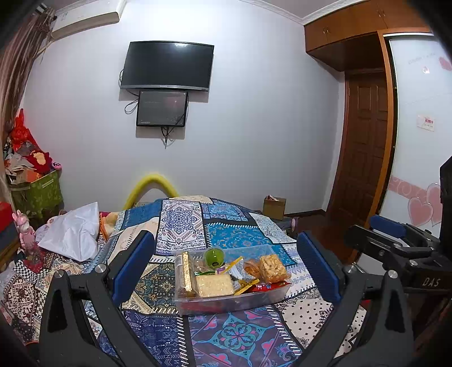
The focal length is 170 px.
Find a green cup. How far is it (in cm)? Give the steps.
Location: (213, 256)
Opposite edges: (203, 258), (224, 258)
Span in the image = 224 - 203 = 21 px
Physical span ≈ 5.1 cm
Distance = focal length * physical span / span in the image = 170 * 5.1 / 21 = 41.3 cm
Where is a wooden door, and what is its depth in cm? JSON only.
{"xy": [364, 152], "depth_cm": 149.9}
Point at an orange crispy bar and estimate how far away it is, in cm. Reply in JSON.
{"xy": [272, 268], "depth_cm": 34.1}
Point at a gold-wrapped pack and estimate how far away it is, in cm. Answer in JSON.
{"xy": [185, 274], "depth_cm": 30.0}
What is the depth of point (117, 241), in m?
0.506
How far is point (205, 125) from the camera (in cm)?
139.4
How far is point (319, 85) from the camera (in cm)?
160.0
